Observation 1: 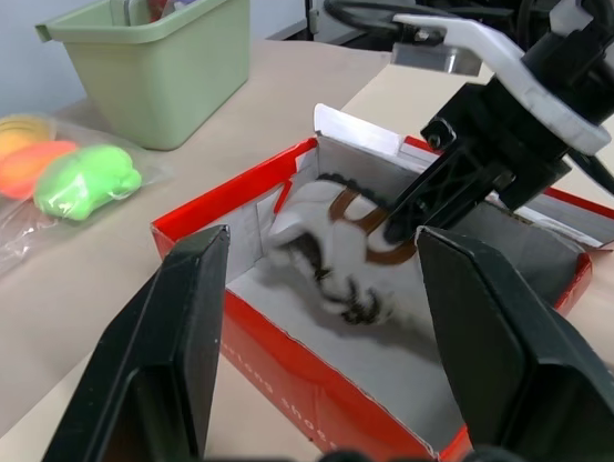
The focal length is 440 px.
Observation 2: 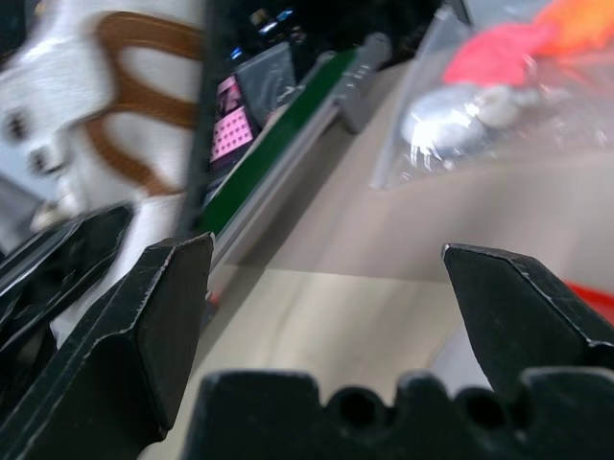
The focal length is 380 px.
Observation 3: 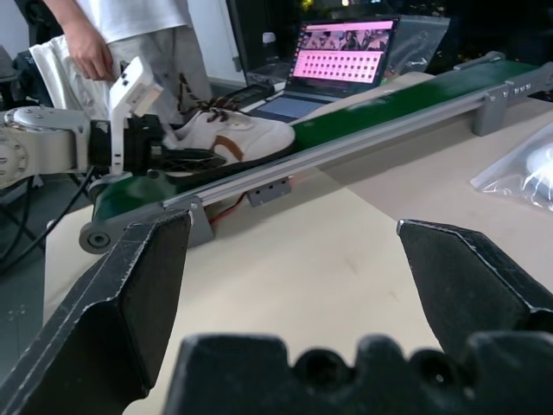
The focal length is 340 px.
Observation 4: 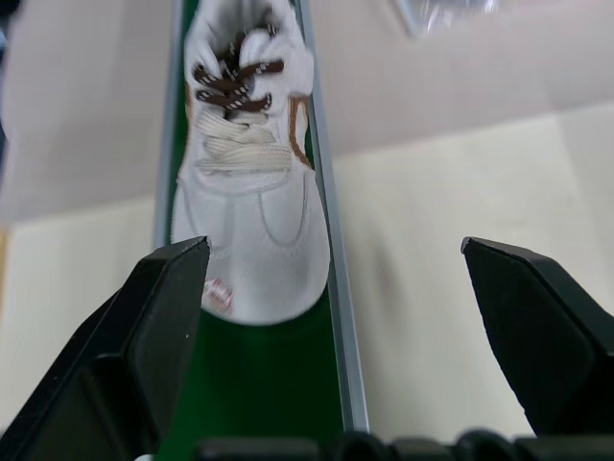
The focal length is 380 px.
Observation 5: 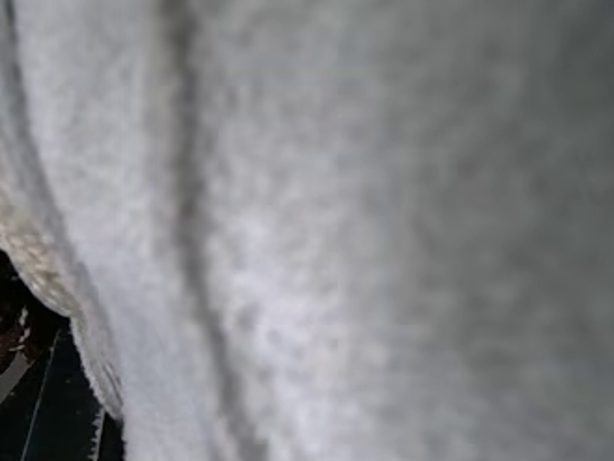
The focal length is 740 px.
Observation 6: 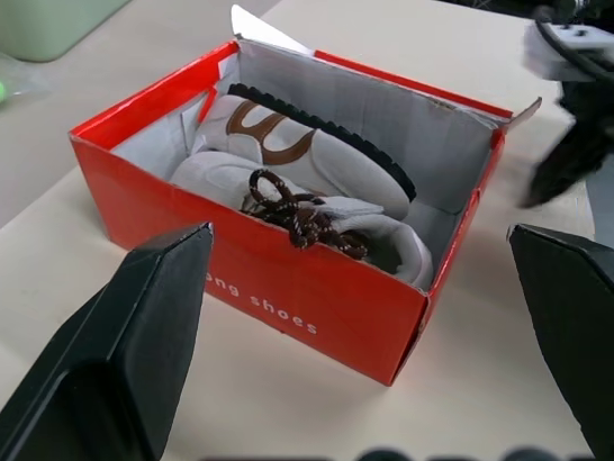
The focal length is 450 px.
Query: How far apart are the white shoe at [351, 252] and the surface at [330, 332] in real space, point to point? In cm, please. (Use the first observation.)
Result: Looks like 5.7 cm.
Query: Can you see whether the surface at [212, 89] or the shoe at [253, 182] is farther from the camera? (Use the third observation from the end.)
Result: I'd go with the surface at [212, 89].
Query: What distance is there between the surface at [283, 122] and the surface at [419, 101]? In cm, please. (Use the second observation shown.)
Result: The distance is about 18.9 cm.
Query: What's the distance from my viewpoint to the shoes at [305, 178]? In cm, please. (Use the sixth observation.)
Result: The camera is 27.2 cm from the shoes at [305, 178].
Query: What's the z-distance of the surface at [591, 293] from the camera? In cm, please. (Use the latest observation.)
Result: Approximately 7.1 cm.
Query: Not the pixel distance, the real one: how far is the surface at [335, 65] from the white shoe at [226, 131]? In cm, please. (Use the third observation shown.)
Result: I get 63.7 cm.
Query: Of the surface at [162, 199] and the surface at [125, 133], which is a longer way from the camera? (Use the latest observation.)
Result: Looks like the surface at [125, 133].
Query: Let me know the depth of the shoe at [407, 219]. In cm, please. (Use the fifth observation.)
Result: It's 5.7 cm away.
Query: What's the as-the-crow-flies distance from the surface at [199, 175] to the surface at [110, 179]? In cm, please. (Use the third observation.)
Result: 13.0 cm or so.
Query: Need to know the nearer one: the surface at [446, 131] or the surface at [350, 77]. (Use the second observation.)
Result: The surface at [446, 131] is nearer the lens.
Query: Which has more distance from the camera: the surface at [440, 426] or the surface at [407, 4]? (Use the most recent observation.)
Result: The surface at [407, 4] is further away.
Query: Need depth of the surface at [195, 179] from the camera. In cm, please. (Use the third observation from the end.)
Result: That's 15.6 cm.
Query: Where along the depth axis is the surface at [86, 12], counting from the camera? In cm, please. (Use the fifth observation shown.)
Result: About 6.2 cm from the camera.
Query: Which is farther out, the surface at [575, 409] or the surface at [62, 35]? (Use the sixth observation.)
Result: I'd go with the surface at [62, 35].
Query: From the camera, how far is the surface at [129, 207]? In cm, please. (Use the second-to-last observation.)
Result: I'd estimate 6.2 cm.
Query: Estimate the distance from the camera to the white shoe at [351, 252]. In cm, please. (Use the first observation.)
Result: Roughly 25.2 cm.
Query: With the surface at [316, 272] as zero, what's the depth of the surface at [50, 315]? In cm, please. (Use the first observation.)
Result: The surface at [50, 315] is 4.7 cm farther back.
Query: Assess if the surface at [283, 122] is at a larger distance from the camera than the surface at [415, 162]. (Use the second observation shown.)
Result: Yep
